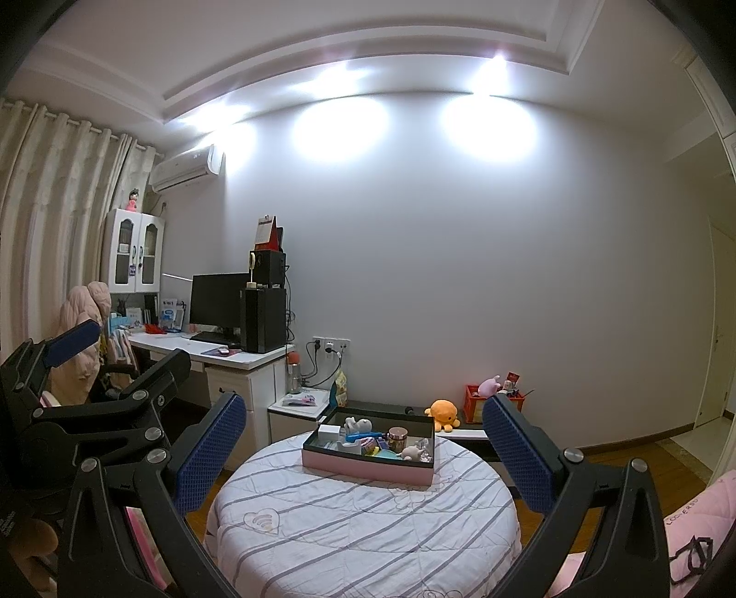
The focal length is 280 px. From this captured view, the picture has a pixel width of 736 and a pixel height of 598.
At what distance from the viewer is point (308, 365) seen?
177.1 cm

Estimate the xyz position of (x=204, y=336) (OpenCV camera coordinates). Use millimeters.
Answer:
(-1076, 147, 1728)

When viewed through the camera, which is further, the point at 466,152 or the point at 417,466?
the point at 466,152

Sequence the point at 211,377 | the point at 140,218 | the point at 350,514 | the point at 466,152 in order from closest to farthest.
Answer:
1. the point at 350,514
2. the point at 211,377
3. the point at 466,152
4. the point at 140,218

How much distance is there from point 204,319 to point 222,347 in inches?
14.49

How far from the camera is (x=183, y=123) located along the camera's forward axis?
65.63 inches

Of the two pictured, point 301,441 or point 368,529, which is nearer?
point 368,529

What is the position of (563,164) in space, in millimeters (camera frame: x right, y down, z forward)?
(1358, -1020, 1352)

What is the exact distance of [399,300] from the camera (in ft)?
5.383

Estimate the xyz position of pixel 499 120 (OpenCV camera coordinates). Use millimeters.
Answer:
(935, -1324, 1424)

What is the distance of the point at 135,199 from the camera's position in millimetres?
1730

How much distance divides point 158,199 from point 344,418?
9.004ft

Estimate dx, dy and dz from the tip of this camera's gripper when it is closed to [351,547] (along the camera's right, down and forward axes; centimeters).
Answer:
(-1.7, 30.9, 18.9)

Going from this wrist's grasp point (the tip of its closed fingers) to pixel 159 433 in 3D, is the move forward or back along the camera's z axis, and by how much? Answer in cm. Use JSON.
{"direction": "back", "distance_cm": 5.0}

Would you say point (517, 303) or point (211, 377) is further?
point (517, 303)

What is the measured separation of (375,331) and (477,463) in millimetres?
1176

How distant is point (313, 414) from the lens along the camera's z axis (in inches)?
55.39

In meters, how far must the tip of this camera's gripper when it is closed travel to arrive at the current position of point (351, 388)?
1.657

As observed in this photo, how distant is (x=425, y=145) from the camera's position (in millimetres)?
1544

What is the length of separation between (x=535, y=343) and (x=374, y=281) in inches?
41.86

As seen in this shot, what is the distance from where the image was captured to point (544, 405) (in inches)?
58.39

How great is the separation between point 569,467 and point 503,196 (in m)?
1.793

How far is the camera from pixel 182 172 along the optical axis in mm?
1797

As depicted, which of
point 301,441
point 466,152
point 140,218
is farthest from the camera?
point 140,218

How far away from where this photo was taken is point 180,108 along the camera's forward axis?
4.837 ft

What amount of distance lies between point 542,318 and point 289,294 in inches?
62.62

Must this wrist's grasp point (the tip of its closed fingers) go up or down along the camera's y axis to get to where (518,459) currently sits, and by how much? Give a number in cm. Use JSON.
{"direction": "down", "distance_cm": 1.8}
